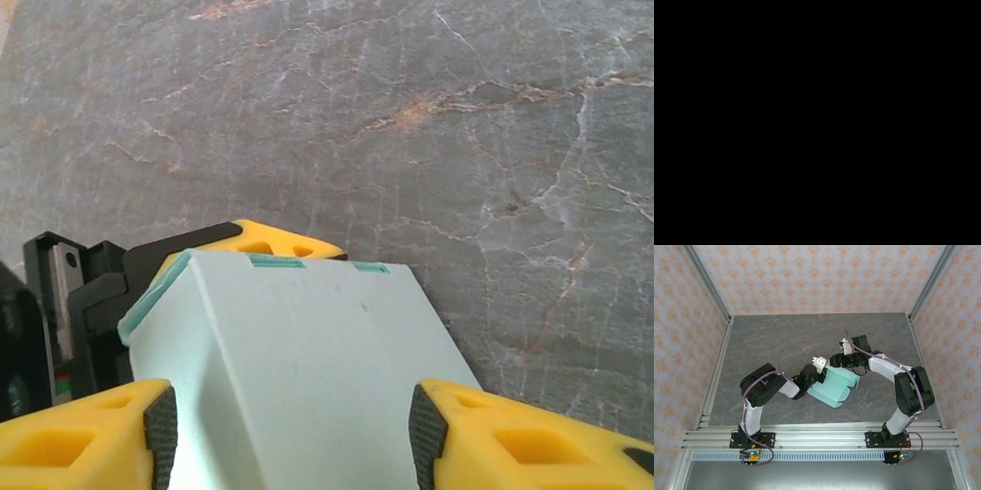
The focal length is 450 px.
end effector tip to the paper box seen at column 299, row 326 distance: 2.7 centimetres
